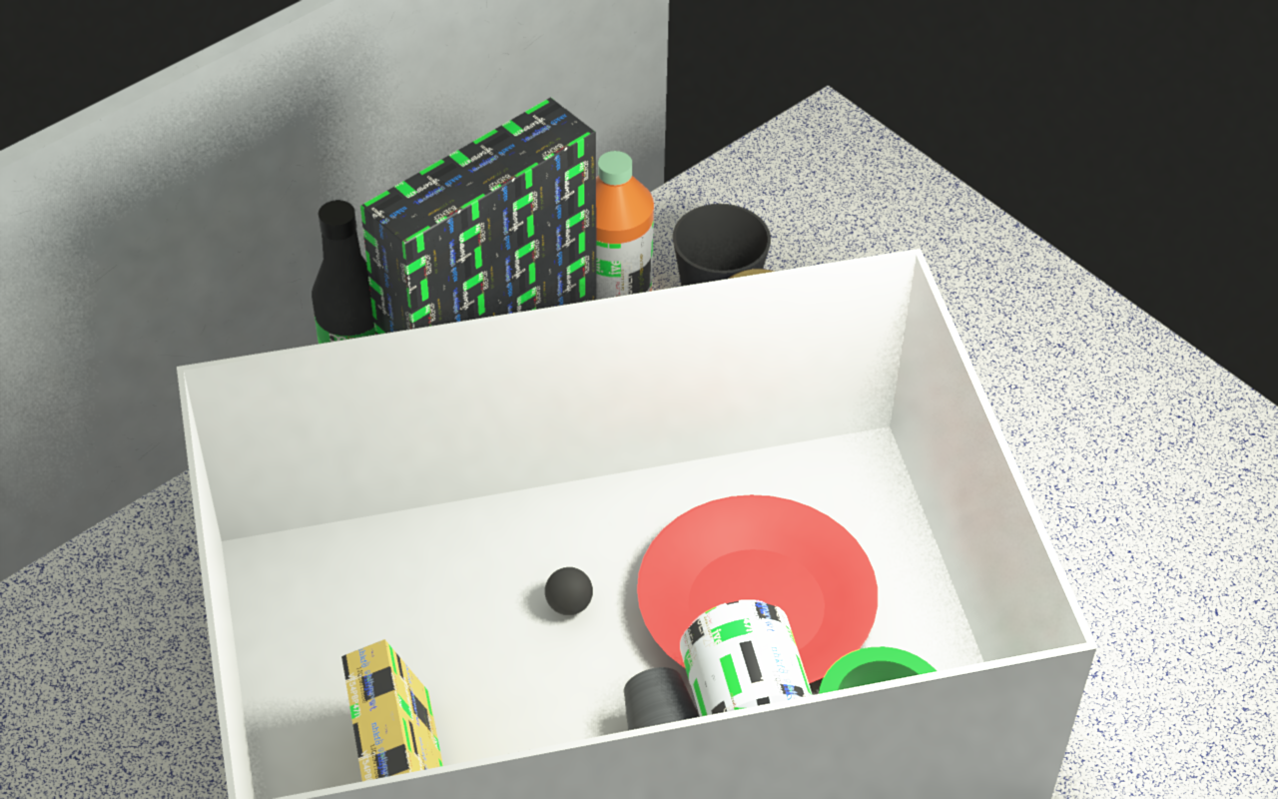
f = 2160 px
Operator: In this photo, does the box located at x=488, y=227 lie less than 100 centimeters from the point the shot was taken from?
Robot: No.
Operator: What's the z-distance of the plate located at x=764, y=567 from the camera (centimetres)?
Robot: Maybe 180 centimeters.
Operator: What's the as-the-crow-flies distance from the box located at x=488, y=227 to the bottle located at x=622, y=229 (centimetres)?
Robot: Best guess: 19 centimeters.
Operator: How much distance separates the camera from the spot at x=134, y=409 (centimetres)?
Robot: About 218 centimeters.
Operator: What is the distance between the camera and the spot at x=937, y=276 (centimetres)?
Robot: Estimated at 204 centimeters.
